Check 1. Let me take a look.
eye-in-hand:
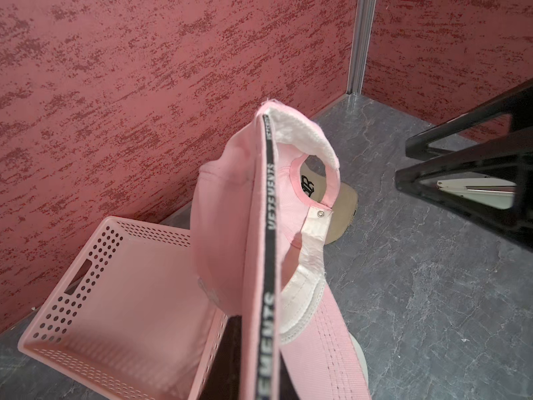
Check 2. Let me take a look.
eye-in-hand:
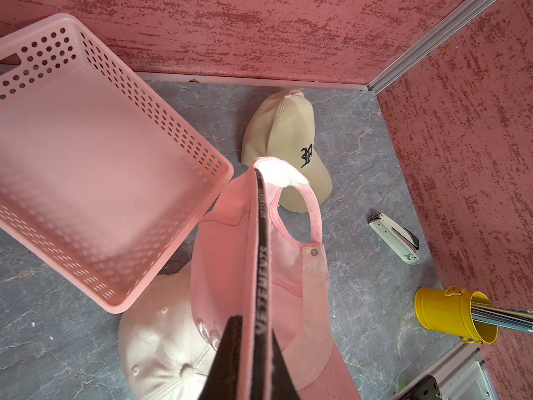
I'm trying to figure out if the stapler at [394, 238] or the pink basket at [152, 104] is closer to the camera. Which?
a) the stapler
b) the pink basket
b) the pink basket
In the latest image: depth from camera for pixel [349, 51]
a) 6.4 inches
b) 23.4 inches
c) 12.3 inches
b) 23.4 inches
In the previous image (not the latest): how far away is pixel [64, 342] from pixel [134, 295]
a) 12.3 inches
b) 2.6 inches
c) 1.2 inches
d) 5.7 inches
d) 5.7 inches
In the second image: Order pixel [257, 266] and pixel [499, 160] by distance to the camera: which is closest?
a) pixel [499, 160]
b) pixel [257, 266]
b) pixel [257, 266]
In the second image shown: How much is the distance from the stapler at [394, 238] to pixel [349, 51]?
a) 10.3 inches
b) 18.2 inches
b) 18.2 inches
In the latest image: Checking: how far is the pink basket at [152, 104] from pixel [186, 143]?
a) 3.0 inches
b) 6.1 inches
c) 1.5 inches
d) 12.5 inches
a) 3.0 inches
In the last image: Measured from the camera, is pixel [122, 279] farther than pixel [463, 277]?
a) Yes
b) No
b) No
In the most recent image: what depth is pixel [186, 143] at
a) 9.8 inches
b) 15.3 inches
b) 15.3 inches
